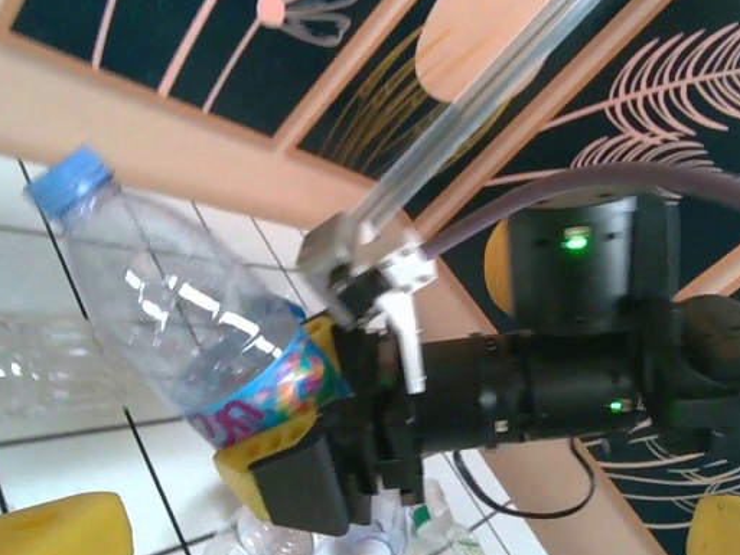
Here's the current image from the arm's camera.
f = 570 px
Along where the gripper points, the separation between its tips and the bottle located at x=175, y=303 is 15.4 cm.
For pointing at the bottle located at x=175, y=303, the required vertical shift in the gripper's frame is down.
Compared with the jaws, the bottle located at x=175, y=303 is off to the left.
